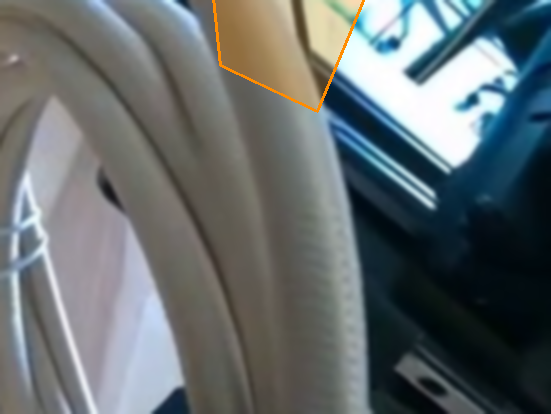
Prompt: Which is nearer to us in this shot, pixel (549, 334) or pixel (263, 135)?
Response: Pixel (263, 135).

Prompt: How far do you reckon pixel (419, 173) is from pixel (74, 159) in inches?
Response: 11.0 inches.

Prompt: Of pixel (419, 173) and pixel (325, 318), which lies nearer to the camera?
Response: Pixel (325, 318).

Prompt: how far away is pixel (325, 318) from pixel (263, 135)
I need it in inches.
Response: 0.7 inches.

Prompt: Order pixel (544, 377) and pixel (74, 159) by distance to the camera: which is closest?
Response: Pixel (544, 377).

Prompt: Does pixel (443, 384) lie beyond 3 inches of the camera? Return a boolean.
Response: True

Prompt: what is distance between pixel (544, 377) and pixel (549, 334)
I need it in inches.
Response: 0.3 inches.

